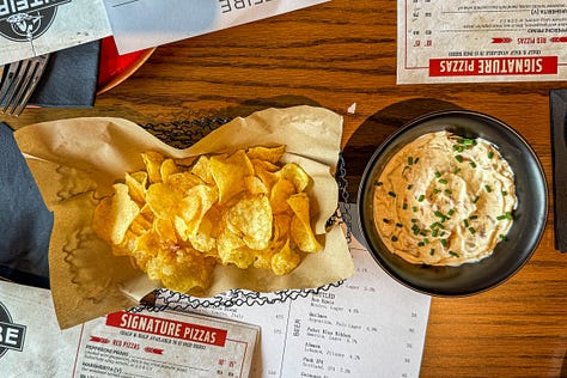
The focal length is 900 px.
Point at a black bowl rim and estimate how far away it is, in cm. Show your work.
Pixel: (416, 123)
Endpoints: (357, 207), (548, 193)
Apparent size = sqrt((548 - 357)^2 + (207 - 193)^2) = 192 px
True size ≈ 16.3 cm
Distance = focal length * true size / apparent size = 900 * 16.3 / 192 = 76.4 cm
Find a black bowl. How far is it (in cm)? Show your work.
Pixel: (504, 249)
Endpoints: (415, 290), (508, 127)
Apparent size = sqrt((508 - 415)^2 + (290 - 127)^2) = 188 px
True size ≈ 16.1 cm
Distance = focal length * true size / apparent size = 900 * 16.1 / 188 = 77.1 cm
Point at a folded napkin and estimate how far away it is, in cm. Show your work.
Pixel: (69, 78)
Endpoints: (44, 105), (99, 41)
Apparent size = sqrt((99 - 44)^2 + (105 - 41)^2) = 84 px
True size ≈ 7.3 cm
Distance = focal length * true size / apparent size = 900 * 7.3 / 84 = 78.2 cm
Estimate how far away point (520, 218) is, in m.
0.779
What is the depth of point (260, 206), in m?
0.767
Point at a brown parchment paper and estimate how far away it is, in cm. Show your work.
Pixel: (116, 152)
Endpoints: (54, 214), (336, 186)
Apparent size = sqrt((336 - 54)^2 + (214 - 186)^2) = 283 px
True size ≈ 24.6 cm
Distance = focal length * true size / apparent size = 900 * 24.6 / 283 = 78.2 cm
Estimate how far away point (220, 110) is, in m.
0.800
